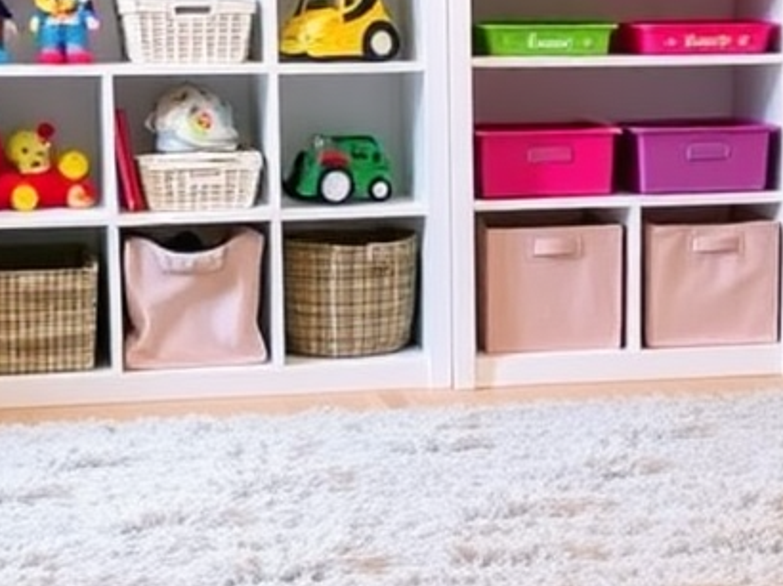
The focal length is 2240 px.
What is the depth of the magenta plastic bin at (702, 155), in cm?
480.1
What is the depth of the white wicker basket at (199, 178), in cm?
454.3
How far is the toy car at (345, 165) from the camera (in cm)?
469.1
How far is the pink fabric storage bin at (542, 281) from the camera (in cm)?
472.3
